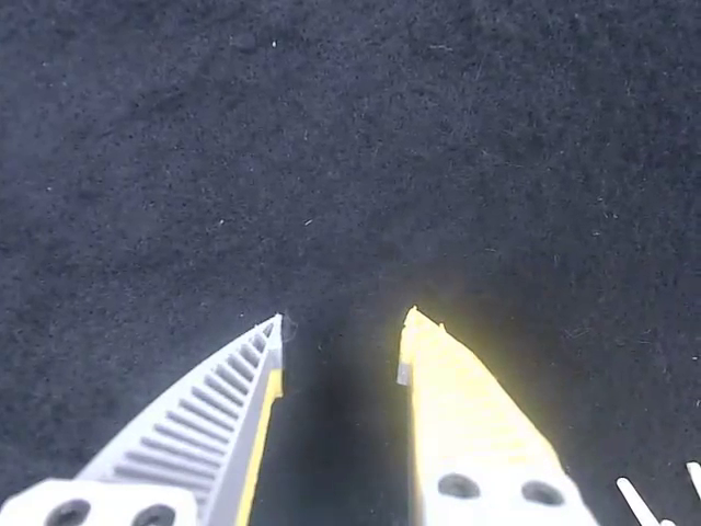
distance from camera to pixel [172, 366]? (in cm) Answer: Its depth is about 15.3 centimeters.
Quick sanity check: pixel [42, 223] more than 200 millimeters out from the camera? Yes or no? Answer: no
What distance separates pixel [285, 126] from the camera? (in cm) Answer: It's roughly 15.5 centimeters from the lens.
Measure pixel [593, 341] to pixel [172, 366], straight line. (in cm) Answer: My estimate is 14.2 centimeters.
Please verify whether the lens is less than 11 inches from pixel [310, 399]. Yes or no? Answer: yes
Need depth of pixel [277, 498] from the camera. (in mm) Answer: I'd estimate 160 millimeters.
